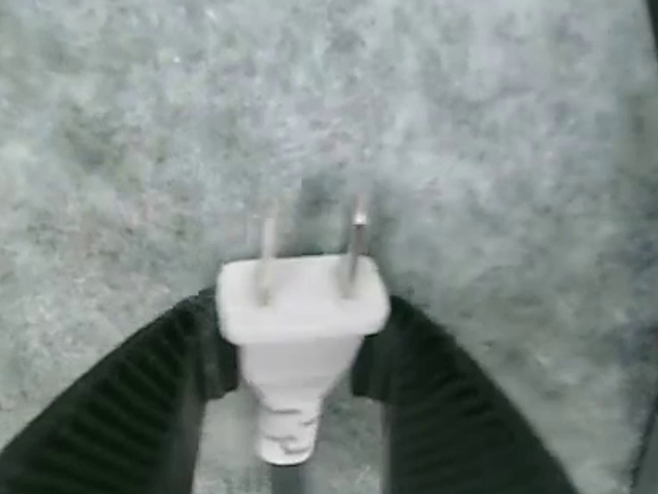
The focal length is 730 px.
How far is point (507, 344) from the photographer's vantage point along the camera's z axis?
5.00 inches

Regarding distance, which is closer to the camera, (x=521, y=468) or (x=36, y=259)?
(x=521, y=468)

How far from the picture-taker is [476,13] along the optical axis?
99 mm

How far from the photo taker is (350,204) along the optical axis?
11.3 cm

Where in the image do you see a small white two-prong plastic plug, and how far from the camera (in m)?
(297,318), 0.106 m

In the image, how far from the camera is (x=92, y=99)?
0.339 ft

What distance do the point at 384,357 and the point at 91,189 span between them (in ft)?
0.168

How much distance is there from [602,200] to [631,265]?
0.044 feet

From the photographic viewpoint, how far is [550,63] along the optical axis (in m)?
0.102

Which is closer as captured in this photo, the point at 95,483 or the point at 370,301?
the point at 95,483

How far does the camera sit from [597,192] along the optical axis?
113 mm

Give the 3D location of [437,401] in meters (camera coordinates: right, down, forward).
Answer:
(0.015, 0.021, 0.101)

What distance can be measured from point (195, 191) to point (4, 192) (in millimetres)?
29

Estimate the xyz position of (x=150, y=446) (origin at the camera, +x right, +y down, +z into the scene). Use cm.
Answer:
(-2.2, 2.5, 9.3)

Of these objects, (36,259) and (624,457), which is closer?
(36,259)

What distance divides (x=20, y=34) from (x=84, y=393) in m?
0.050

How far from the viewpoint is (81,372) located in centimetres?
12.8

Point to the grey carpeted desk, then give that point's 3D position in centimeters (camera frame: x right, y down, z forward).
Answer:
(28,49), at (-4.2, -2.8, 9.9)

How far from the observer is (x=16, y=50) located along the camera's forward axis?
99 mm
